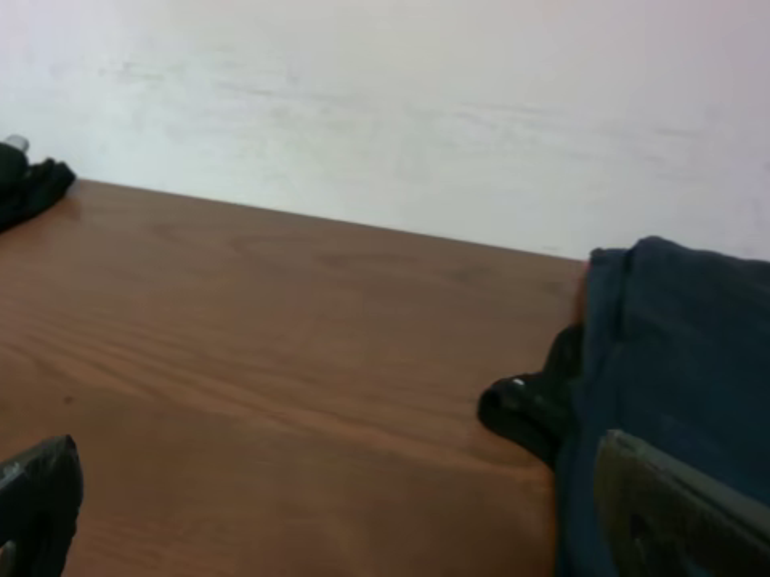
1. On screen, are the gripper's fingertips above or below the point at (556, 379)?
below
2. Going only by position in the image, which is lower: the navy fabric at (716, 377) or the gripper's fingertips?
the gripper's fingertips
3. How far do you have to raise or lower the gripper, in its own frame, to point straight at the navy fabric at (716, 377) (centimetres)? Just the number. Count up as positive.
-12.9
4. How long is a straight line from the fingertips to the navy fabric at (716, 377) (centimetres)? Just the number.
36.3
